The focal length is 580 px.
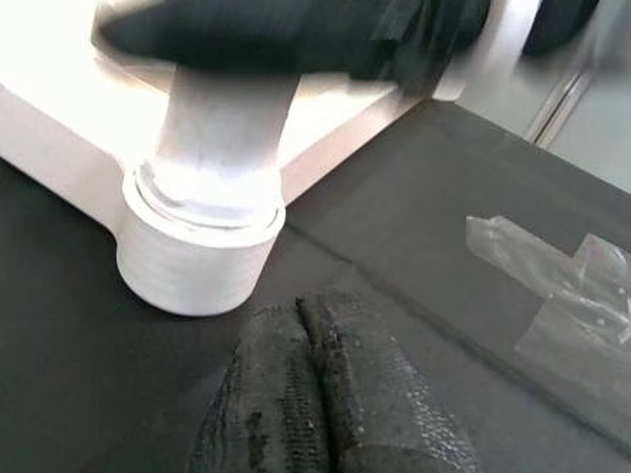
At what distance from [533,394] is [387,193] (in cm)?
15.8

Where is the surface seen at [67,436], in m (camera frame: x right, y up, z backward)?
(-0.076, -0.061, -0.169)

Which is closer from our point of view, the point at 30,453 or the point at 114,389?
the point at 30,453

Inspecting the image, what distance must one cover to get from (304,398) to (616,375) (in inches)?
11.44

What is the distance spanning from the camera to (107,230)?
0.245m

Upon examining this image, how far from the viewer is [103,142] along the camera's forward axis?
21.7cm

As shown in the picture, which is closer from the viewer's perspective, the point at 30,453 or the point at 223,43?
the point at 223,43

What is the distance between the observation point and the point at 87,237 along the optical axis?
0.779 feet

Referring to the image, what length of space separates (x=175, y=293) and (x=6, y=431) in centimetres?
7.3

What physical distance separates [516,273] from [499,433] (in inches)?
5.28

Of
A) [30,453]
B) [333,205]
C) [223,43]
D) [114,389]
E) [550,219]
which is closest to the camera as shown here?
[223,43]

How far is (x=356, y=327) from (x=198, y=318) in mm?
158

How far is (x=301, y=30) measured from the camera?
0.437 ft

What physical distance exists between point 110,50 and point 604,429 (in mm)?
260

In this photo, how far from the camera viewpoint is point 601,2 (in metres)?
0.159

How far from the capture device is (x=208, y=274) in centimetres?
20.7

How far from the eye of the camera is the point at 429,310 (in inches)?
11.74

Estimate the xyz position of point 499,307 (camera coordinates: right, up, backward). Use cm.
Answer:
(9.9, -3.9, -32.1)

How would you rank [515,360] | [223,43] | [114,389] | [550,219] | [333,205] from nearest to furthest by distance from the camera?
[223,43] < [114,389] < [515,360] < [333,205] < [550,219]

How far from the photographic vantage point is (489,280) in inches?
13.40

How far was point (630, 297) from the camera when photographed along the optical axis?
1.246 feet

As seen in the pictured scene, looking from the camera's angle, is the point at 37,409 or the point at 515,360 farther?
the point at 515,360

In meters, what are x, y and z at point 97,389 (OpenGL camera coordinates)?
(-0.072, -0.051, -0.185)
